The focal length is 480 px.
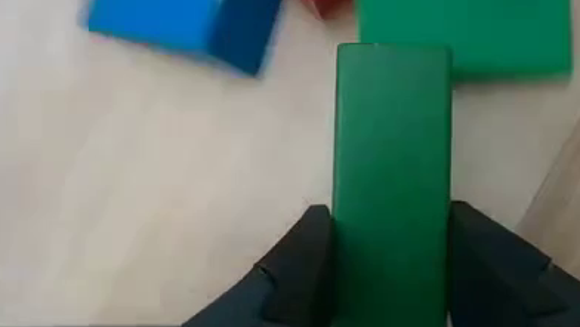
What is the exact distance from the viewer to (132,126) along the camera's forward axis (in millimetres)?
148

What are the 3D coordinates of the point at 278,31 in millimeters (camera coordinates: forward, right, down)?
(141, -3, -39)

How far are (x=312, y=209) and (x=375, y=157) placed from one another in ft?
0.062

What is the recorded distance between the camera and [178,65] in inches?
5.77

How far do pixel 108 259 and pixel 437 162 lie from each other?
103 millimetres

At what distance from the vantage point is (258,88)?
0.141m

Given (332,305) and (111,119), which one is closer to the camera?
(332,305)

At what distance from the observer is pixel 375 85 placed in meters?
0.091

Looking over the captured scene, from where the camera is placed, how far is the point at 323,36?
138mm

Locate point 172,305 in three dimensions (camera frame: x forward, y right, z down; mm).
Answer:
(141, -33, 40)

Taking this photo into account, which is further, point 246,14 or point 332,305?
point 246,14

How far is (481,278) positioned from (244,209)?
3.13 inches

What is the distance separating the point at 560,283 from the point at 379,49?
52mm

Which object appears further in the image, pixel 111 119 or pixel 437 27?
pixel 111 119

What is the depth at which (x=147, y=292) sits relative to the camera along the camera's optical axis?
0.468 ft

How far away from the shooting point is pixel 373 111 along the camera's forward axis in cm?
9.1

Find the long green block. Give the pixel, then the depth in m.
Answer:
[391, 218], 0.088 m

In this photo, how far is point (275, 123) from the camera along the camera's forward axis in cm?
13.9
